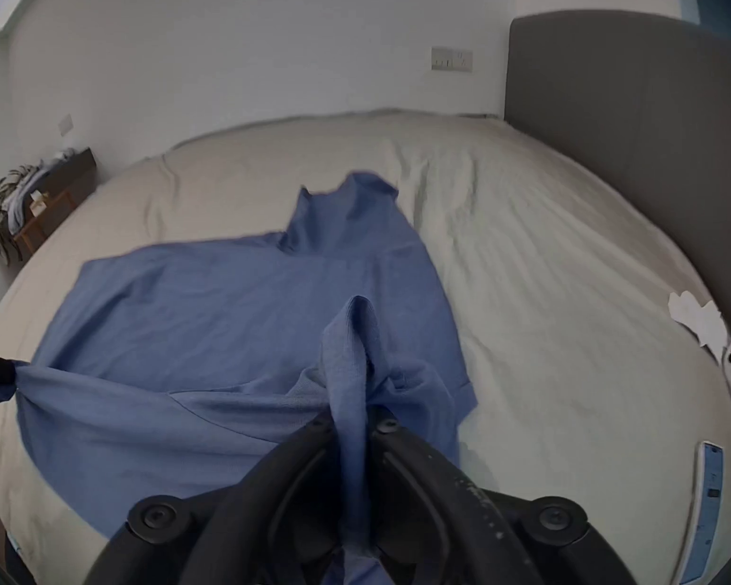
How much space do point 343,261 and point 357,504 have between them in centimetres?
24.0

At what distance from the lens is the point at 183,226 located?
0.386 meters

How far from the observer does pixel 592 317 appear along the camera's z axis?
0.213m

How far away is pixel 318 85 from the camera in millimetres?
898

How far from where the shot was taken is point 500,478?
13.5 cm

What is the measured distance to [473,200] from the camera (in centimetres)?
38.2

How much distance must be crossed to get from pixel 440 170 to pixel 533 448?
47.0 centimetres

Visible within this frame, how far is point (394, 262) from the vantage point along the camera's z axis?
0.915 feet

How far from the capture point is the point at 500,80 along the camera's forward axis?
2.741ft

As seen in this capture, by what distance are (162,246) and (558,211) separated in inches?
25.41

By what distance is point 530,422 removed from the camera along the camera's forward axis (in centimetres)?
15.8

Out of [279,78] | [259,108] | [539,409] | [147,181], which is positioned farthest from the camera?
[259,108]

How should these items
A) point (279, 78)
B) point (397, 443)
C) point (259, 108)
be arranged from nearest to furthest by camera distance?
point (397, 443) → point (279, 78) → point (259, 108)

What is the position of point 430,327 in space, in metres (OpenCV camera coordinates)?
(0.055, 0.029, 0.221)

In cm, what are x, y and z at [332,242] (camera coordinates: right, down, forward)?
(-4.0, -5.9, 31.3)

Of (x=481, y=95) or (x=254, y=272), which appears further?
(x=481, y=95)

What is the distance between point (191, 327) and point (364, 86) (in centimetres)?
113.4

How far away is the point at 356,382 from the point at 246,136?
3.444 feet

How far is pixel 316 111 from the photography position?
0.986 m

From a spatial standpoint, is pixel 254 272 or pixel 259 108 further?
pixel 259 108

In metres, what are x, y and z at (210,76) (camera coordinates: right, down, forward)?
(-0.686, -0.959, 0.798)

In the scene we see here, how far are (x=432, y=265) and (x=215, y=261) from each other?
26.5cm
